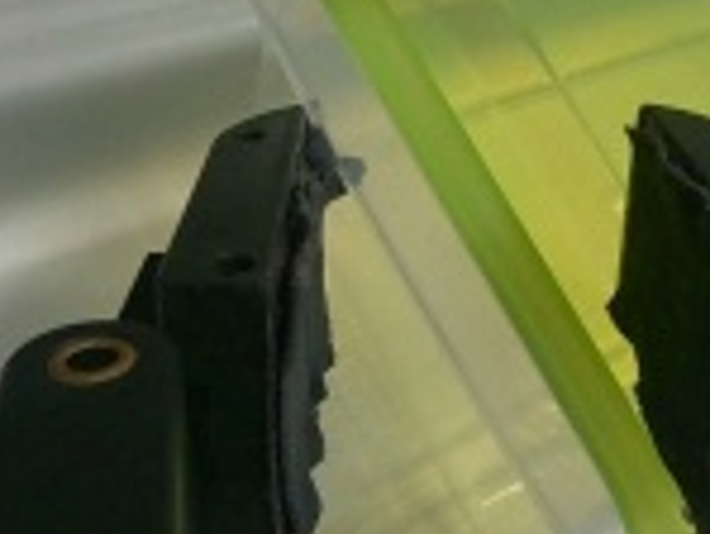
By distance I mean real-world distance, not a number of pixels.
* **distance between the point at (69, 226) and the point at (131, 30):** 4 cm
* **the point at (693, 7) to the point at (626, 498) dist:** 12 cm
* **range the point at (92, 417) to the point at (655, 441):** 5 cm
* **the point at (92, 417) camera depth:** 7 cm
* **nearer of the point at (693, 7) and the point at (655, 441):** the point at (655, 441)
